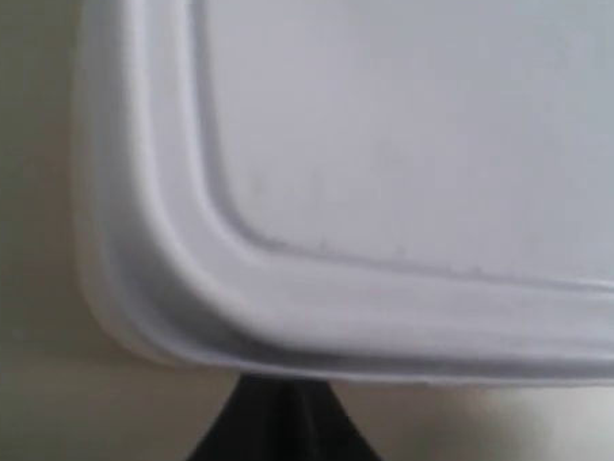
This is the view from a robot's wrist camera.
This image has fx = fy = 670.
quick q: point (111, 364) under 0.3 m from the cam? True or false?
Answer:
true
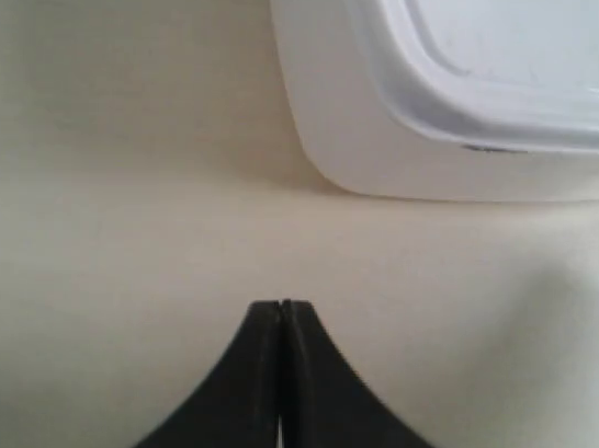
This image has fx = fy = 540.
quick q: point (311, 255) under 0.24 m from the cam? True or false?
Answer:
true
